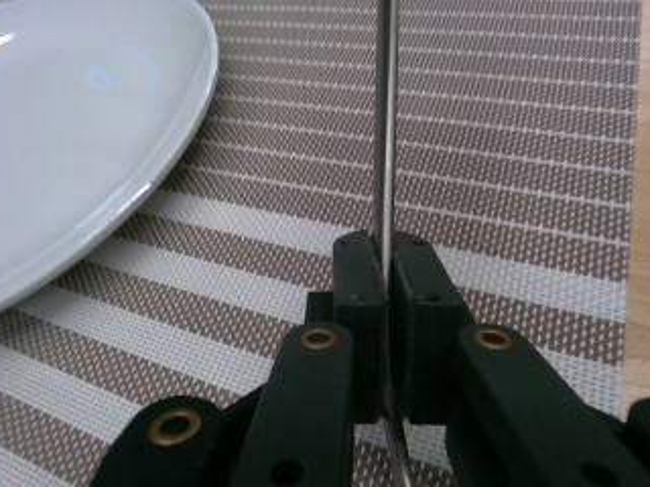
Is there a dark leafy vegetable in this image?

No

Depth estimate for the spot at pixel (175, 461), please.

I'd say 5.1 cm.

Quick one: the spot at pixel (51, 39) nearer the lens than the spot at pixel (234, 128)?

No

